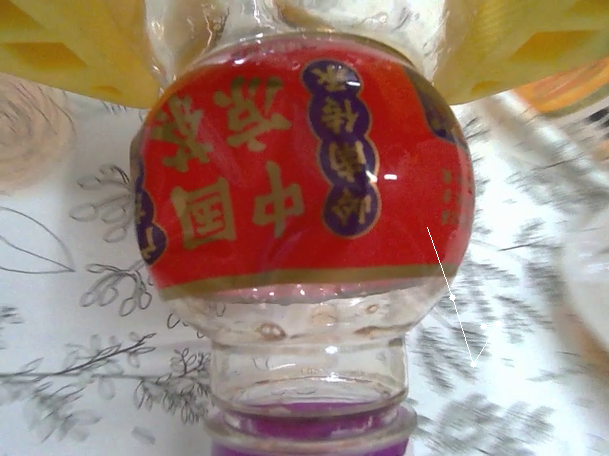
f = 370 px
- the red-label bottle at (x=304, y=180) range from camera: 6.2 centimeters
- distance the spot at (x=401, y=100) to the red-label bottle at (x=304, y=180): 2.3 centimeters
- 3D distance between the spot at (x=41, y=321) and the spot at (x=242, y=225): 6.4 centimeters
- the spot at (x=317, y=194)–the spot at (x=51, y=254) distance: 7.5 centimeters
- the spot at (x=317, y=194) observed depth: 6.1 centimeters
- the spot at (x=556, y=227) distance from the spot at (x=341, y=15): 11.9 centimeters
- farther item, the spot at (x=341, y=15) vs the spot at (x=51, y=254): the spot at (x=341, y=15)
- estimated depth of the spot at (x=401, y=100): 6.6 centimeters
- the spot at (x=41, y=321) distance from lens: 9.0 centimeters
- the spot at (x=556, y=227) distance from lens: 14.9 centimeters
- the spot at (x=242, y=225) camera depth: 6.3 centimeters
